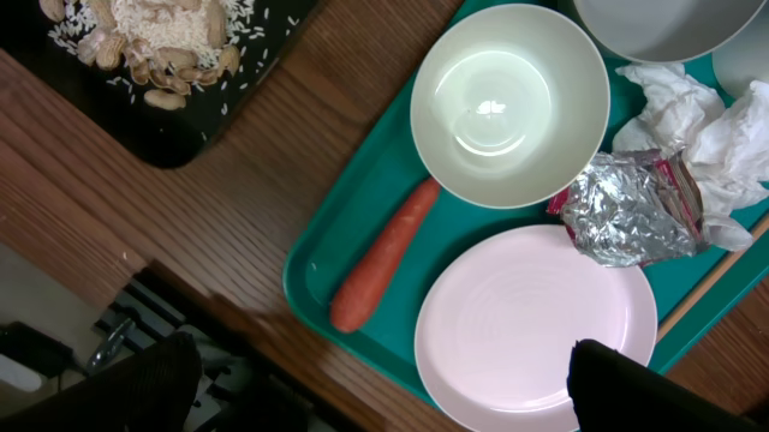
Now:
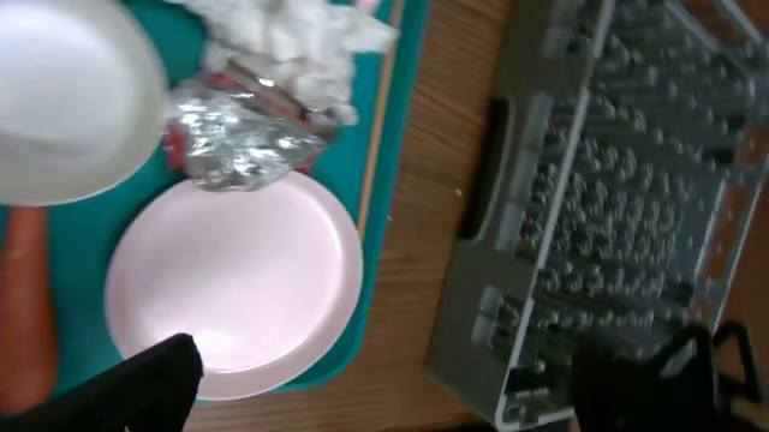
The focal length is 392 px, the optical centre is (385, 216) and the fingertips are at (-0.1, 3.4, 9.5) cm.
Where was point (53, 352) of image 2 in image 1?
[378, 300]
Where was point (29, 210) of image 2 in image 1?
[435, 188]
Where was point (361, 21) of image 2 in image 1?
out of view
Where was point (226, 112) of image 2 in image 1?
[612, 182]
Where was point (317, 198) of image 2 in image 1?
[632, 294]
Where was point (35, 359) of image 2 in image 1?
[370, 299]
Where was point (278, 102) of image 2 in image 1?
[689, 202]
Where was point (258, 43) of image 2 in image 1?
[679, 140]
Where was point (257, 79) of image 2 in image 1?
[687, 176]
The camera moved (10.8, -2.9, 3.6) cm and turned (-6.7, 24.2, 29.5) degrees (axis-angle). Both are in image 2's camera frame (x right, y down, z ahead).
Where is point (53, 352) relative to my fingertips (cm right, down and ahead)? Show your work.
Same point in image 1: (378, 300)
Lens distortion: small
Without the rotation = (378, 300) rotated by (6.7, -24.2, -29.5) degrees = (245, 295)
Parallax in x = 245 - 53 = 192 px
Pixels from centre = 245 - 385 = -140 px
Depth = (focal length · move right - pixels from centre · move ahead) / parallax = (392 · 10.8 - (-140) · 3.6) / 192 = (4233.6 - (-504)) / 192 = 4737.6 / 192 = 24.7 cm
Right of the camera ≈ -21.3 cm
Down from the camera ≈ 8.6 cm
Offset = (right, down, depth) - fingertips = (-21.3, 8.6, 24.7) - (-0.1, 3.4, 9.5) = (-21.2, 5.2, 15.2) cm
Between the fingers? no
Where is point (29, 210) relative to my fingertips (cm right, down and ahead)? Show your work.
Same point in image 1: (435, 188)
Lens distortion: small
Without the rotation = (435, 188) rotated by (6.7, -24.2, -29.5) degrees = (238, 162)
Parallax in x = 238 - 29 = 209 px
Pixels from centre = 238 - 385 = -147 px
Depth = (focal length · move right - pixels from centre · move ahead) / parallax = (392 · 10.8 - (-147) · 3.6) / 209 = (4233.6 - (-529.2)) / 209 = 4762.8 / 209 = 22.8 cm
Right of the camera ≈ -21.0 cm
Down from the camera ≈ -0.4 cm
Offset = (right, down, depth) - fingertips = (-21.0, -0.4, 22.8) - (-0.1, 3.4, 9.5) = (-20.9, -3.8, 13.3) cm
Between the fingers? no
